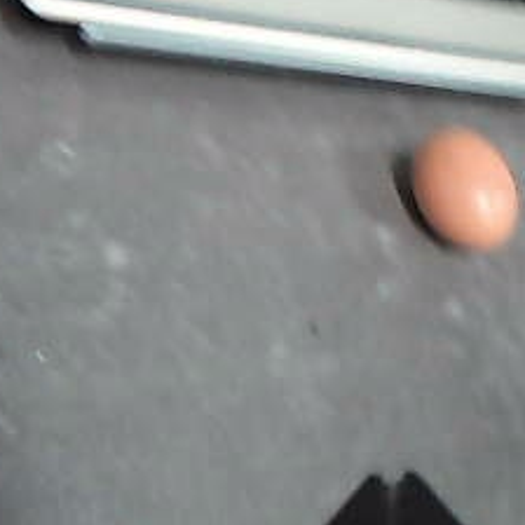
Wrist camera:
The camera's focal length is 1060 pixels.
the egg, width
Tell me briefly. Measured across, the egg comes to 0.044 meters.
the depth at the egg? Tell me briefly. In camera coordinates, the egg has a depth of 0.466 meters.
